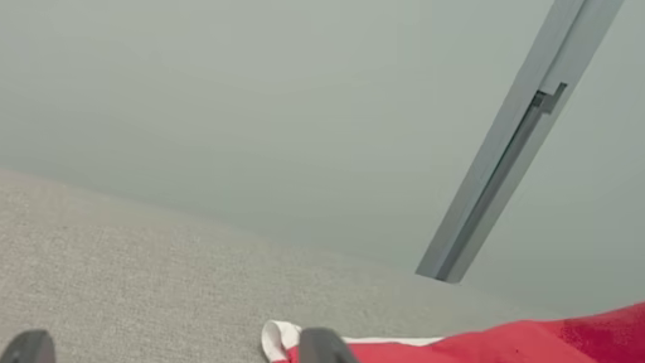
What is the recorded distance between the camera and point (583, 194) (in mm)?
811

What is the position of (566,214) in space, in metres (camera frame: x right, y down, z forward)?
(0.287, 0.046, 0.819)

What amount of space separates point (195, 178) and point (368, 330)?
1.351ft

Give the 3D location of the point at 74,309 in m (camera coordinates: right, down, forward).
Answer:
(-0.117, 0.060, 0.277)

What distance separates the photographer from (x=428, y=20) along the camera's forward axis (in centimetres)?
70.7

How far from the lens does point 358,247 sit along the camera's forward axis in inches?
30.82

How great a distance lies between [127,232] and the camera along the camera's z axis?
1.257 ft

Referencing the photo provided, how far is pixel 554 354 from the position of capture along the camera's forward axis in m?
0.33

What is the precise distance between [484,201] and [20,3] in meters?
0.57

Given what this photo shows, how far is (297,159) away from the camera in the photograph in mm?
735

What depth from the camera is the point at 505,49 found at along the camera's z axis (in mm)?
730

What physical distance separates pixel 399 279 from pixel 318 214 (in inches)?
12.08

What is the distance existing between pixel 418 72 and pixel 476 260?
255 millimetres

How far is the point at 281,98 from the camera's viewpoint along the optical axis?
27.92 inches

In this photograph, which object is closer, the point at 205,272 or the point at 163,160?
the point at 205,272

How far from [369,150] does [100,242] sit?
17.16 inches

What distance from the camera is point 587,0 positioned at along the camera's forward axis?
0.74 metres

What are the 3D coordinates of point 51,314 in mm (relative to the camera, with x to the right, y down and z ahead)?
(-125, 60, 267)

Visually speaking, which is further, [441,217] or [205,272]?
[441,217]

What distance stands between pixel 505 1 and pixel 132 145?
16.28 inches

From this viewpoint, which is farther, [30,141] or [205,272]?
[30,141]
